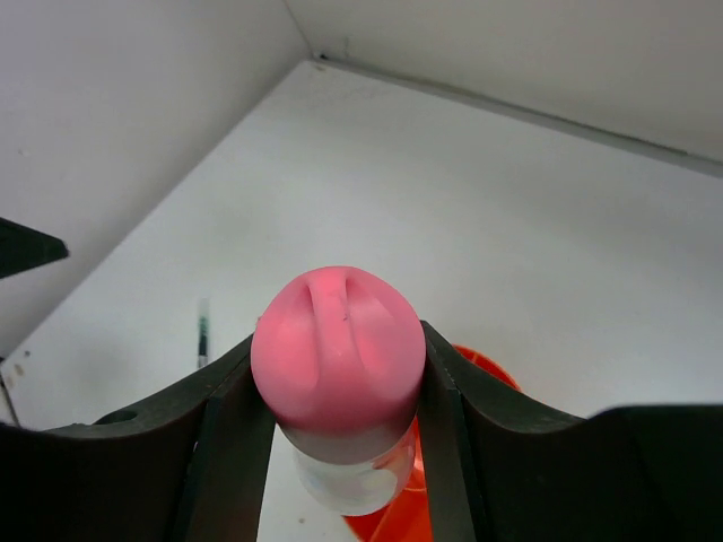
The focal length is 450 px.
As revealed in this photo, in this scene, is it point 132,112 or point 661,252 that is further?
point 132,112

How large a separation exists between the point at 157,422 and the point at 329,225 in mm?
498

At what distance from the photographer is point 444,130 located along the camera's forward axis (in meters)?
0.57

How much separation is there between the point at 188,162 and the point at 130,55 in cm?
17.9

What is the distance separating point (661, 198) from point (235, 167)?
1.840ft

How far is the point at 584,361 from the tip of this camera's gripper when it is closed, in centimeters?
30.4

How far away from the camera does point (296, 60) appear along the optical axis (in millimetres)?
811

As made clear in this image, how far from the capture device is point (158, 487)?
0.198 ft

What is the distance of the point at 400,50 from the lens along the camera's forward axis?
2.089 ft

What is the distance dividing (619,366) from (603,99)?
0.28 m

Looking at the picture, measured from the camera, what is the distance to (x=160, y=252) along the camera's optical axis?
65.3 centimetres

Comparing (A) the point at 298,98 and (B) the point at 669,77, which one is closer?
(B) the point at 669,77

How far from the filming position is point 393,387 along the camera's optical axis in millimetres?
93

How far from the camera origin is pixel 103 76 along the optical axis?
626 mm

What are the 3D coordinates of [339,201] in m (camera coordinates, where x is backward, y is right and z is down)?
(-0.575, -0.031, -0.093)

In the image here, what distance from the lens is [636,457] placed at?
0.03 m

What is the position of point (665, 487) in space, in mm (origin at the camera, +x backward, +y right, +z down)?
(-30, 21, 15)

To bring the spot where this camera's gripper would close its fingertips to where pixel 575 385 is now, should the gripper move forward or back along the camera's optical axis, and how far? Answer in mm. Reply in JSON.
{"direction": "forward", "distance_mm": 222}

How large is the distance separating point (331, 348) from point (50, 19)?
0.70m

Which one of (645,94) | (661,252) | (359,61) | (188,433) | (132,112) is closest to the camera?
(188,433)

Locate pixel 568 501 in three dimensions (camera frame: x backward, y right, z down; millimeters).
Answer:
(-43, 20, 22)

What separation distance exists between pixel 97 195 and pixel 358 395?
0.74 m

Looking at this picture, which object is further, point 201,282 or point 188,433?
point 201,282

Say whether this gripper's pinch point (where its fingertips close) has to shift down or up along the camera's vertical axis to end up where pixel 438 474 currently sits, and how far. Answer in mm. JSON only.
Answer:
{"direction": "down", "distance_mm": 26}

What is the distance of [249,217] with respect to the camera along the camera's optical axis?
0.62 metres

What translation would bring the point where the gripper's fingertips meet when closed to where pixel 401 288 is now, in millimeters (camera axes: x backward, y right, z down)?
(-330, 46, -4)

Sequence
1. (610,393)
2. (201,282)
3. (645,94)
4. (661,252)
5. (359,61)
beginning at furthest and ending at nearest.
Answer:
(359,61)
(201,282)
(645,94)
(661,252)
(610,393)
